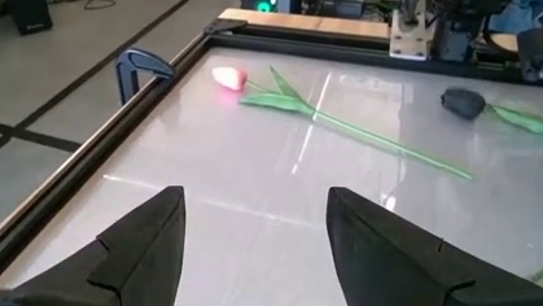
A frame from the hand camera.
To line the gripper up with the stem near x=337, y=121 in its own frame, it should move 12.7 cm right and 10.1 cm down.
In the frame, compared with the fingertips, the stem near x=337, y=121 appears higher.
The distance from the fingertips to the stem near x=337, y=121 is 42.0 cm.
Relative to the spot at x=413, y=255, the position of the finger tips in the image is higher.
